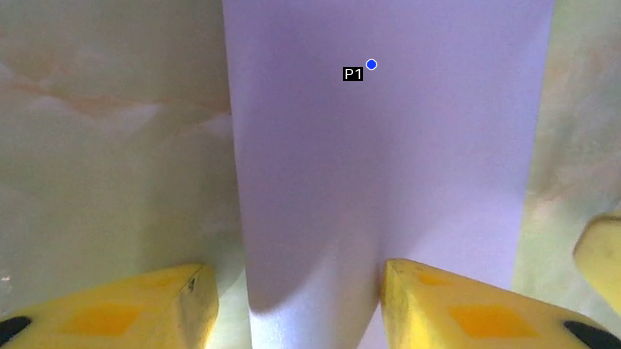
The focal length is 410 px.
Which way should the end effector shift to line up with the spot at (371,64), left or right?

right

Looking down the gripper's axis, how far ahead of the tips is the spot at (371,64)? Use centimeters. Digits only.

1.7

